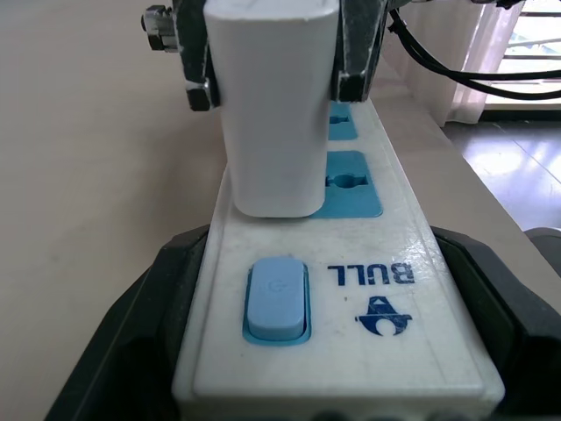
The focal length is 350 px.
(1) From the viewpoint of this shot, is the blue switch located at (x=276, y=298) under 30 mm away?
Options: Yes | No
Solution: No
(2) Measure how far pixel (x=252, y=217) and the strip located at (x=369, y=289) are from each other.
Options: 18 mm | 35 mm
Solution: 35 mm
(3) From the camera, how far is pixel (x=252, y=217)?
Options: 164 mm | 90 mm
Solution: 90 mm
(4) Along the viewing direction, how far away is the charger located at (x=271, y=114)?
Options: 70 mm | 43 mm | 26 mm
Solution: 70 mm
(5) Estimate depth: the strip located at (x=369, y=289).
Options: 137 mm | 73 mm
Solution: 73 mm
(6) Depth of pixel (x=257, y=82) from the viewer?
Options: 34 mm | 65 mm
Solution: 65 mm
